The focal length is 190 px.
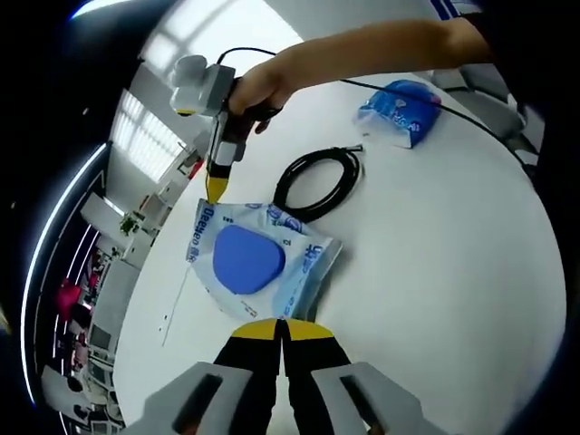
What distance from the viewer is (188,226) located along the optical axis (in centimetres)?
51.6

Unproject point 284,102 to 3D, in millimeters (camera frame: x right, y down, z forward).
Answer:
(-3, -159, 205)

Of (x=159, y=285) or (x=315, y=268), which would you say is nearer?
(x=315, y=268)

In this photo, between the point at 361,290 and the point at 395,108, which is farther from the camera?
the point at 395,108

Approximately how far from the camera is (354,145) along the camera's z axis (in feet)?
0.864

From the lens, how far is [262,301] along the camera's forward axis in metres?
0.189

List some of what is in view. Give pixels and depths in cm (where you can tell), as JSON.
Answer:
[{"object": "coiled black cable", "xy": [317, 181]}, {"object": "white table", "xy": [435, 272], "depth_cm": 11.4}, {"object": "clear-and-blue packet", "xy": [258, 263]}]

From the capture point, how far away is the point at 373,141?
24.2cm

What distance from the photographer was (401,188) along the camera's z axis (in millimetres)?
175

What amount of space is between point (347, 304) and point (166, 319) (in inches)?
14.66

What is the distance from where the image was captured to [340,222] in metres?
0.202

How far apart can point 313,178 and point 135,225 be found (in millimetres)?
3610

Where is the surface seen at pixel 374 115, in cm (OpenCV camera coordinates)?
(11.5, -14.9, 20.0)

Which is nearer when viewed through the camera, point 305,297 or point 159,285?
point 305,297

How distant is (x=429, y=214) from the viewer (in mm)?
141

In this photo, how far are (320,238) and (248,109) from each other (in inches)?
7.09

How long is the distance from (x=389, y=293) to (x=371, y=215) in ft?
0.272

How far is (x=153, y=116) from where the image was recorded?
7.509 ft
